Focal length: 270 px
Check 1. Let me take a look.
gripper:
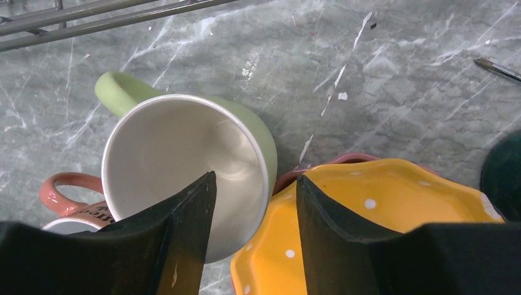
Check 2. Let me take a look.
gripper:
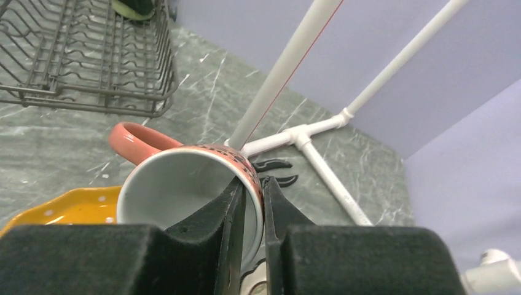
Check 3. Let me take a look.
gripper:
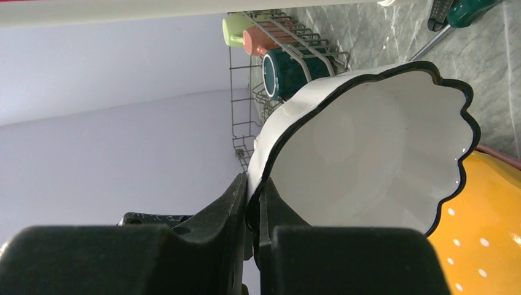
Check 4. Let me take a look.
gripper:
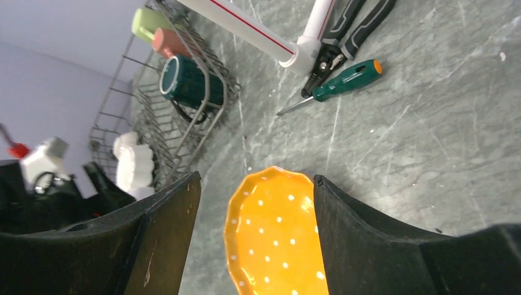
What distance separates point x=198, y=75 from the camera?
453 millimeters
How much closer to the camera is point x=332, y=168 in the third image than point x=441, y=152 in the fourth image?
86 millimeters
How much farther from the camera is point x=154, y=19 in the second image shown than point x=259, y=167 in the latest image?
190 millimeters
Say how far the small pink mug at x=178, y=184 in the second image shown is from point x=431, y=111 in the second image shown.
710 millimeters
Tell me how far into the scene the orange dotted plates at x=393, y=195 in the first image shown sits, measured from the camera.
179 millimeters
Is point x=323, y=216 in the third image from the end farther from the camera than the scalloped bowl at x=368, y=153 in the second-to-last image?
yes
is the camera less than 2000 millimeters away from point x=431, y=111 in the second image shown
yes
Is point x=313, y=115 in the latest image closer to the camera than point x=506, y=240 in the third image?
no
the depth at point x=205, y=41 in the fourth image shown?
592 millimeters
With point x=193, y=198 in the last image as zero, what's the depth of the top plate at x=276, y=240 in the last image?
203 millimeters
